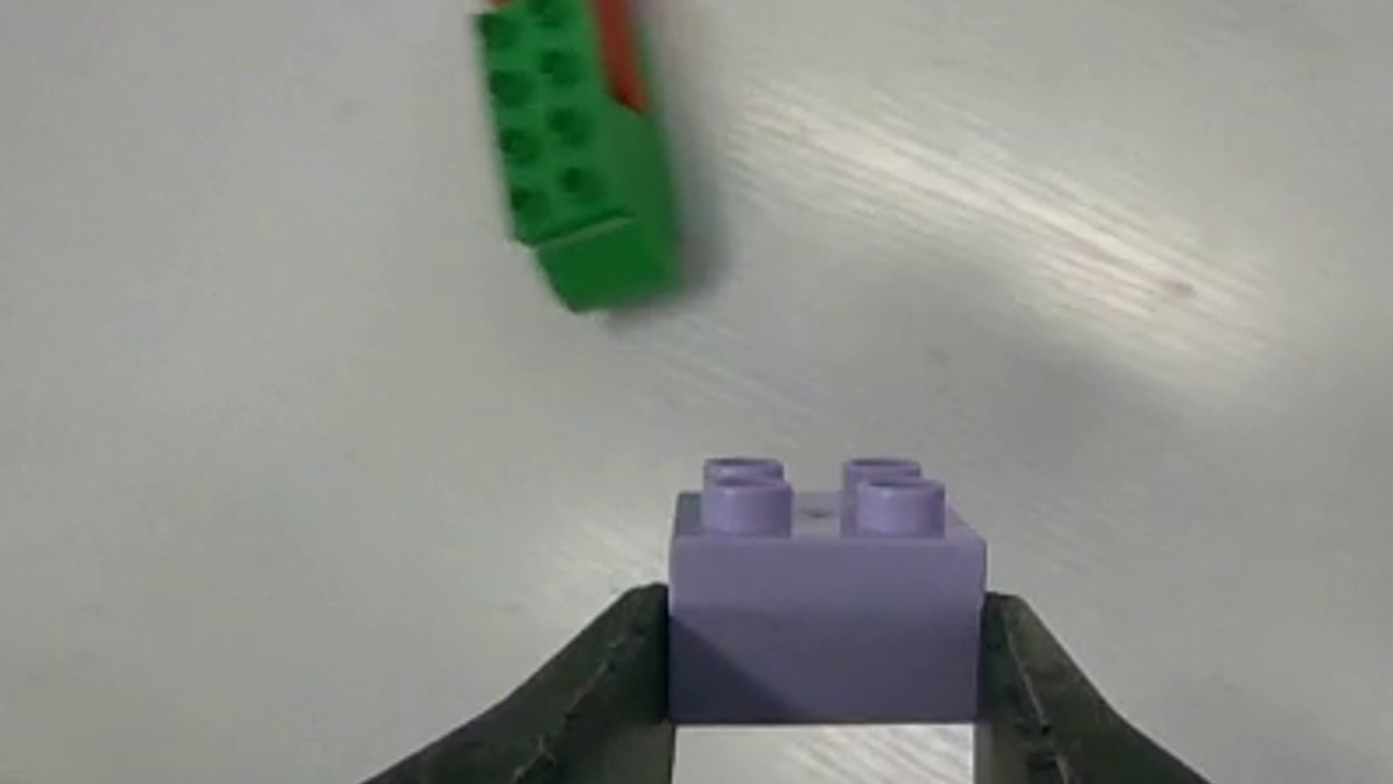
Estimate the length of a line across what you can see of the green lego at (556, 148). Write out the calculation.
Real size ≈ 4.0 cm
Edge pixels: (502, 159), (653, 129)
Size in the image = sqrt((653 - 502)^2 + (159 - 129)^2) = 154 px
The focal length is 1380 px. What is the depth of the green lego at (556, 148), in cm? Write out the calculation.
Distance = focal length * real size / size in the image = 1380 * 4.0 / 154 = 35.8 cm
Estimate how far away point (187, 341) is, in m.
0.434
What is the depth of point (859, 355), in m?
0.356
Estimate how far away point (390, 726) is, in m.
0.400
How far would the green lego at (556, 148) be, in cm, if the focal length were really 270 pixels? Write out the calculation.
Distance = focal length * real size / size in the image = 270 * 4.0 / 154 = 7.0 cm
